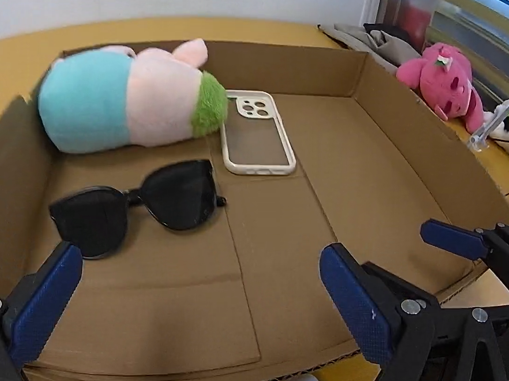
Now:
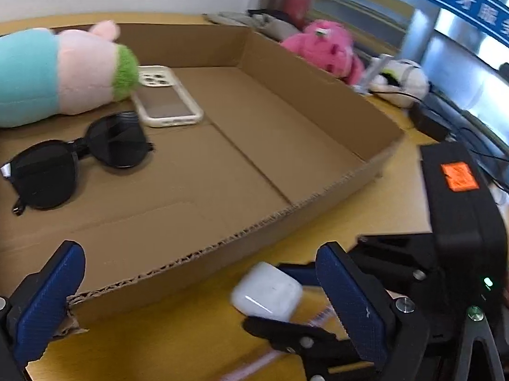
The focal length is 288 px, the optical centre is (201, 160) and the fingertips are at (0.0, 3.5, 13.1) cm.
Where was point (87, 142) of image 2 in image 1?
[143, 194]
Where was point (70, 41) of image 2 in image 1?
[144, 69]
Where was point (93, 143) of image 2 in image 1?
[149, 196]
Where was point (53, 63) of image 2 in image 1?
[121, 95]
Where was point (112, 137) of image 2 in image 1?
[173, 189]
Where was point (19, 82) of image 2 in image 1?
[83, 114]
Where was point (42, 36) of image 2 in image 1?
[114, 59]
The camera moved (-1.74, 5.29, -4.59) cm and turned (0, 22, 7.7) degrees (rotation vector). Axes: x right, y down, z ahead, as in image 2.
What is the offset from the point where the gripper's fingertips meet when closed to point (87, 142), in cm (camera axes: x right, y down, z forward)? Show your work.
In image 1: (143, 194)
Lens distortion: small
Corrected for the turn = (143, 194) rotated by (0, -22, -7.7) degrees = (18, 217)
Disparity in y = 217 − 142 = 75 px
Pixels from centre = 217 − 160 = 57 px
Depth = (focal length × move down − pixels from centre × move ahead) ÷ disparity = (288 × 5.29 − 57 × (-4.59)) ÷ 75 = (1523.52 − (-261.63)) ÷ 75 = 1785.15 ÷ 75 = 23.8 cm
Right of the camera ≈ -9.9 cm
Down from the camera ≈ -1.6 cm
From the fingertips = (right, down, depth) − fingertips = (-9.9, -1.6, 23.8) − (0.0, 3.5, 13.1) = (-9.9, -5.1, 10.7) cm
Between the fingers? no
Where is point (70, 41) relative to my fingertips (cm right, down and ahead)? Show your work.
In image 1: (144, 69)
Lens distortion: too large to triangulate
Depth ≈ 25.6 cm
Right of the camera ≈ -13.5 cm
Down from the camera ≈ -12.2 cm
From the fingertips = (right, down, depth) − fingertips = (-13.5, -12.2, 25.6) − (0.0, 3.5, 13.1) = (-13.5, -15.7, 12.5) cm
Between the fingers? no
